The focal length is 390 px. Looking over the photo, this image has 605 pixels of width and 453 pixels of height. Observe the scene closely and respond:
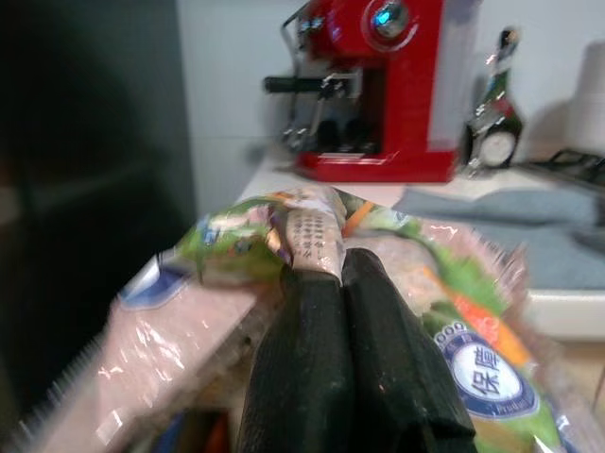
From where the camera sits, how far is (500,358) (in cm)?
9.4

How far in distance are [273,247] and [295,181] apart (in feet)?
1.66

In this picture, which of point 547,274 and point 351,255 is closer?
point 351,255

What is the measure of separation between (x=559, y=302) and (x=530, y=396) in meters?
0.21

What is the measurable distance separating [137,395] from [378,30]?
51.3 centimetres

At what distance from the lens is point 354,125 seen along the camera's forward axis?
2.222 ft

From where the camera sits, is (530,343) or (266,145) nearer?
(530,343)

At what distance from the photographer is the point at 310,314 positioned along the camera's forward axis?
0.217 ft

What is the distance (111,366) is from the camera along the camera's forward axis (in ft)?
0.30

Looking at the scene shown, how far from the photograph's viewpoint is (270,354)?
0.06 meters

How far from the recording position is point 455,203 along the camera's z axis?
1.427ft

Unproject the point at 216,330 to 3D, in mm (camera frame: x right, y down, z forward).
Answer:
(-24, 28, 103)

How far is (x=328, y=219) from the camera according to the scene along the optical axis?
99mm

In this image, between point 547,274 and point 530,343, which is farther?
point 547,274

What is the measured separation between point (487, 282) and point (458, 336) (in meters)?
0.05

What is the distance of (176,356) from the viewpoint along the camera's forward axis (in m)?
0.10

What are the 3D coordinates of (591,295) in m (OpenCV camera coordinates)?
(0.199, 0.049, 0.266)

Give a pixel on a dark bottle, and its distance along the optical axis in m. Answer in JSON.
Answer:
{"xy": [497, 89], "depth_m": 0.642}

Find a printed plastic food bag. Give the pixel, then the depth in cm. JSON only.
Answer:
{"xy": [453, 330], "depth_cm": 9.6}
